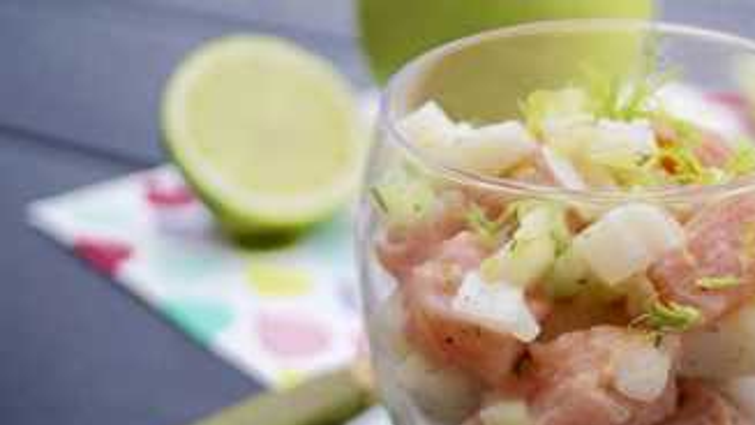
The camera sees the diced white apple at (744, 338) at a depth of 301 mm.
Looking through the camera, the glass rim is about 294 mm away.
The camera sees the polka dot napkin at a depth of 414 mm.
